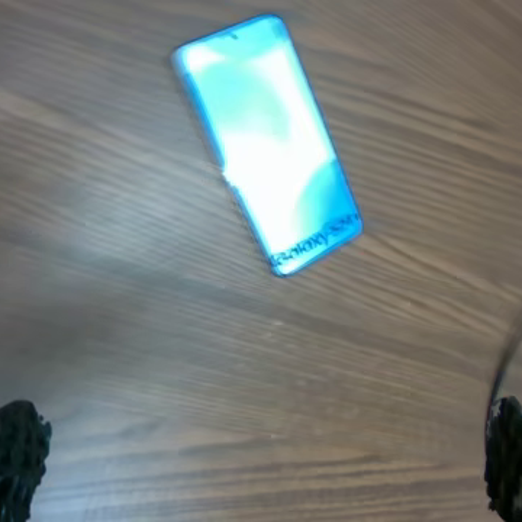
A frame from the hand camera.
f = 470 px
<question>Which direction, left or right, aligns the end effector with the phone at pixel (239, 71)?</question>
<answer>left</answer>
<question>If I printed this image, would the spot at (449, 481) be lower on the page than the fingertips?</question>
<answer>yes</answer>
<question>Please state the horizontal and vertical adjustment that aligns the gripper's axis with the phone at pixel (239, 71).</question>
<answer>left 2.0 centimetres; up 5.0 centimetres</answer>
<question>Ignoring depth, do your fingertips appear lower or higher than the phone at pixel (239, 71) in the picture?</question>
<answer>lower</answer>
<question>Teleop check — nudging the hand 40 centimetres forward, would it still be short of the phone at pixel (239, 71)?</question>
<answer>no</answer>
